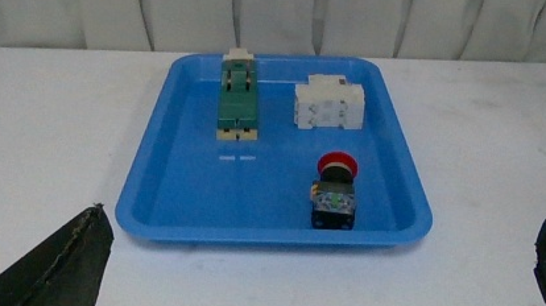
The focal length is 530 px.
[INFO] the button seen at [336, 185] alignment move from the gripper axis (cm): right 5.2, then down 22.3
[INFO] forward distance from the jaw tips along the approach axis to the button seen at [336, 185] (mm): 283
